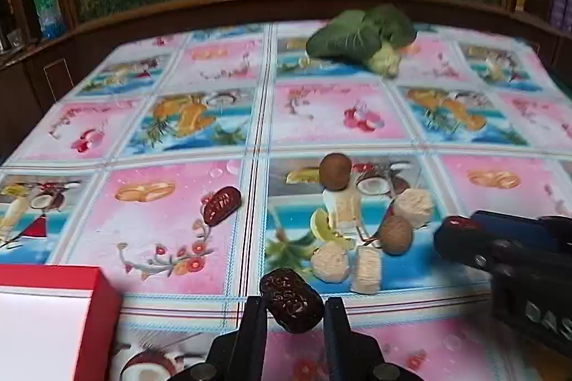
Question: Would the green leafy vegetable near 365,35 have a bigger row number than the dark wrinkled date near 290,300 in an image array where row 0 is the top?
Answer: no

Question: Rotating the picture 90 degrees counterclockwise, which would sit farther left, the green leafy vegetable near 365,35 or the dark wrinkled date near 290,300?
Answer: the green leafy vegetable

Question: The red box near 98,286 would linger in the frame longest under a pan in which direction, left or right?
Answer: left

